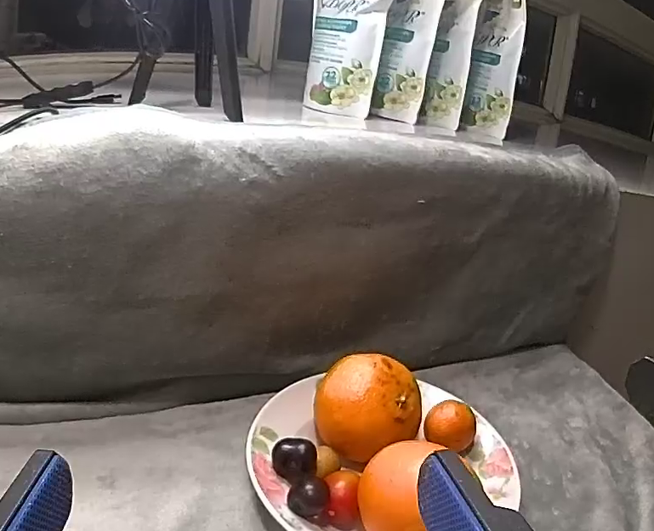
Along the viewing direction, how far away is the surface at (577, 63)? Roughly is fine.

140cm

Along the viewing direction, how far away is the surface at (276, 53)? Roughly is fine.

106cm

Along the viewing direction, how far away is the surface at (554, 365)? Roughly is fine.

49cm

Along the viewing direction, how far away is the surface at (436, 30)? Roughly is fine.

51cm

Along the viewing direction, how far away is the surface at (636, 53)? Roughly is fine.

148cm

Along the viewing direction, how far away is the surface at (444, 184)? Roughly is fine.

39cm

